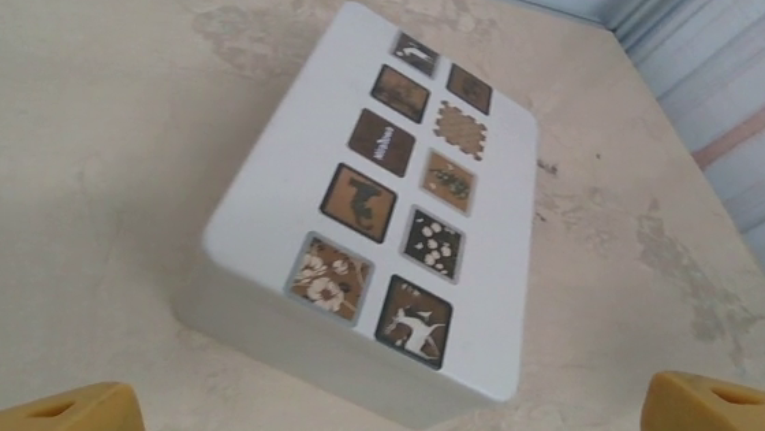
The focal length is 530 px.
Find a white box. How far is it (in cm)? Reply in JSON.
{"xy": [249, 294], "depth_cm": 24.9}
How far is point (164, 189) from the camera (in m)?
0.336
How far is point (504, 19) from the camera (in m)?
0.681
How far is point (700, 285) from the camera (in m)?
0.571
